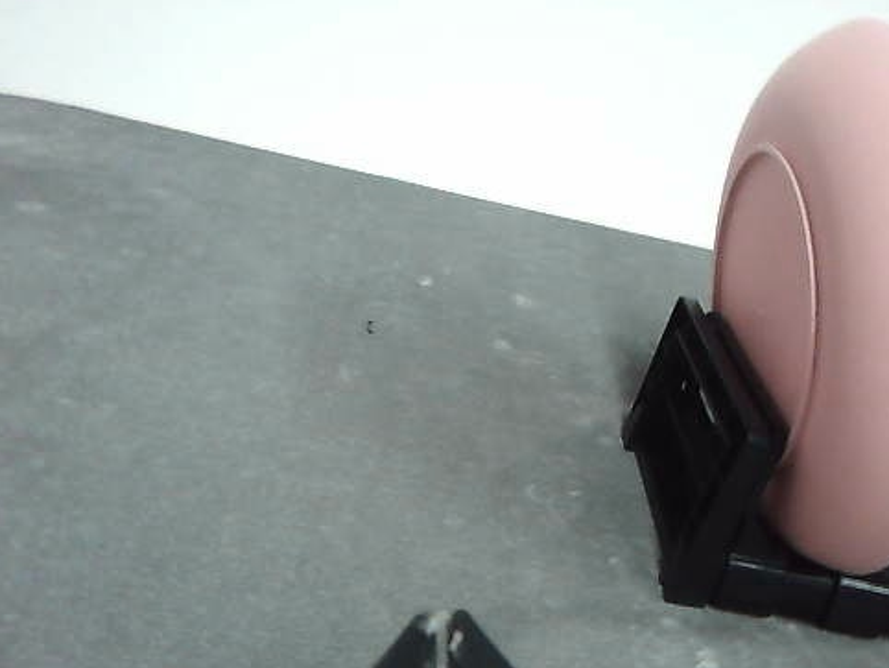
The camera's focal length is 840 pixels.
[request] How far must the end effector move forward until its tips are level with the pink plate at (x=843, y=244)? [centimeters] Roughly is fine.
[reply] About 15 cm.
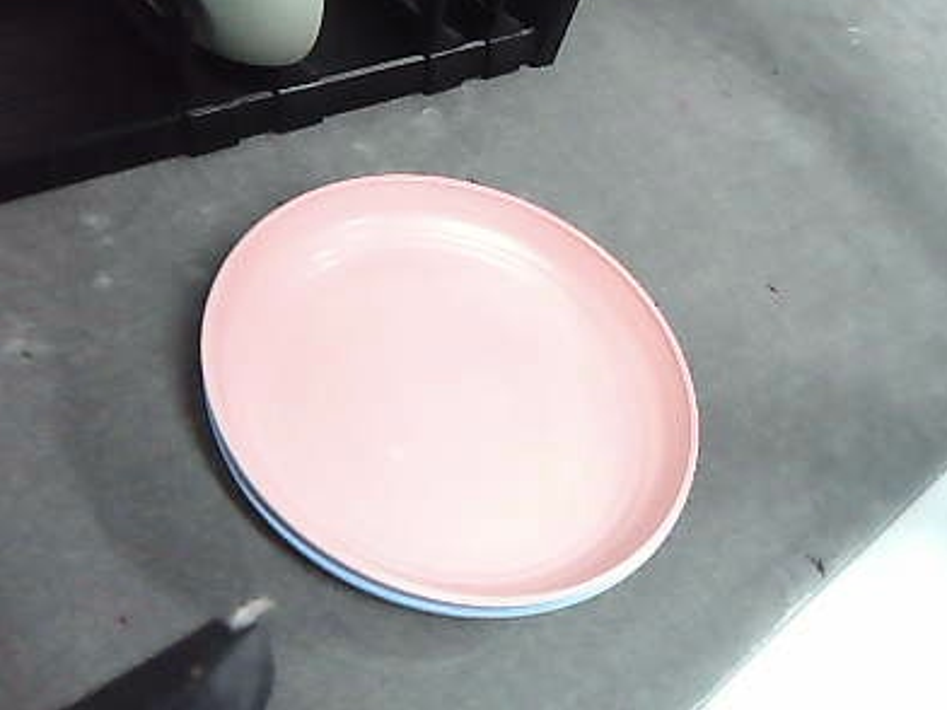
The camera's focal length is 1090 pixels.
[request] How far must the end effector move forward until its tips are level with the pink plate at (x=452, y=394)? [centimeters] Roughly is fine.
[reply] About 32 cm.
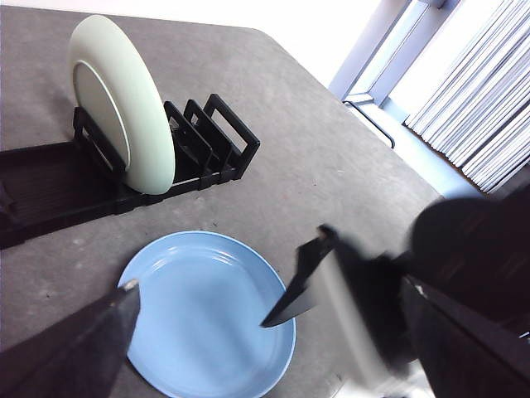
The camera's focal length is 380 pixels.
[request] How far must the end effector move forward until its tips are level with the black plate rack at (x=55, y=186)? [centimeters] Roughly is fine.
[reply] About 32 cm.
